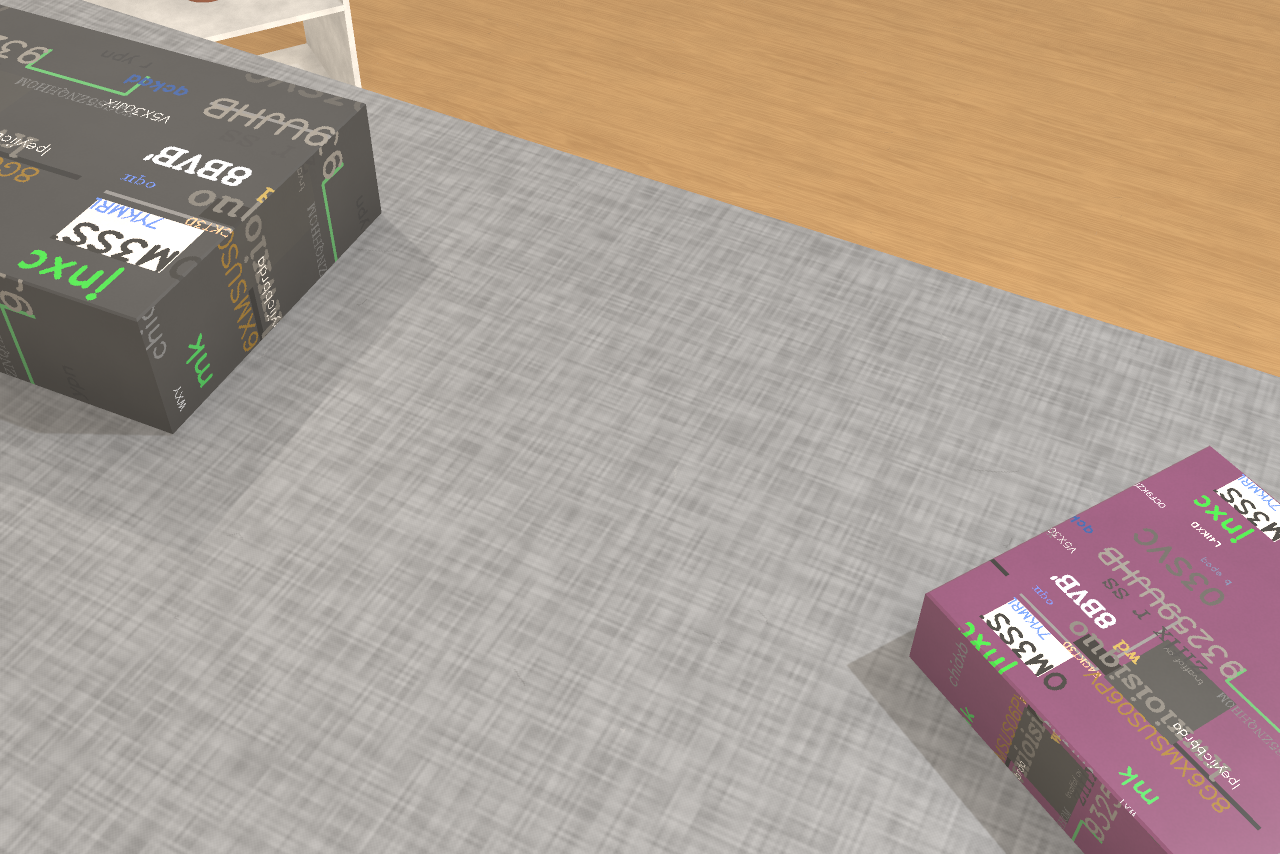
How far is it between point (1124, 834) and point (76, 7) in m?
0.663

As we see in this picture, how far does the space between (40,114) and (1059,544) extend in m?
0.437

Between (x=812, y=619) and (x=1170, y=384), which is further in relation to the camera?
(x=1170, y=384)

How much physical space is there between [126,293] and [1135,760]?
37.0 centimetres

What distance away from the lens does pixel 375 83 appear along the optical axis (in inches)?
85.37

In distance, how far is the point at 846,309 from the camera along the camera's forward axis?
0.595 metres

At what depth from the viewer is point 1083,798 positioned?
411 mm

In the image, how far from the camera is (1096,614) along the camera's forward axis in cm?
44.0

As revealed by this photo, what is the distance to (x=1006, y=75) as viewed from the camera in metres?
2.210

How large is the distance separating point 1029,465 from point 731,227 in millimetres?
179

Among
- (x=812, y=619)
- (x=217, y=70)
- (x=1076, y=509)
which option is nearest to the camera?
(x=812, y=619)

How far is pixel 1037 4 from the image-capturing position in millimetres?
2367

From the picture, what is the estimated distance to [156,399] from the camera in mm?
525

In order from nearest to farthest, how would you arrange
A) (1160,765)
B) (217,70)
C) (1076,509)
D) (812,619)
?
1. (1160,765)
2. (812,619)
3. (1076,509)
4. (217,70)

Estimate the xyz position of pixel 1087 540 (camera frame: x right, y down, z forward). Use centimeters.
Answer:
(14.6, 3.7, 46.1)

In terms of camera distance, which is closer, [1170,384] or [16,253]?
[16,253]

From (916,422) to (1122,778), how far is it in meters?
0.182

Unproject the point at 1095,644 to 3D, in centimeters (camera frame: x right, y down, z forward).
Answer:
(13.9, 6.6, 43.2)

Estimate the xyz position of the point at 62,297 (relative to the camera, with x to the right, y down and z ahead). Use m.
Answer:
(-0.207, -0.046, 0.506)

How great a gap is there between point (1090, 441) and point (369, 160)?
322 mm

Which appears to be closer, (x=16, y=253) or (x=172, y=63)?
(x=16, y=253)

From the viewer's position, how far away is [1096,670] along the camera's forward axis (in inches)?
16.75

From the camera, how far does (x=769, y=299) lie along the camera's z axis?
59.9cm
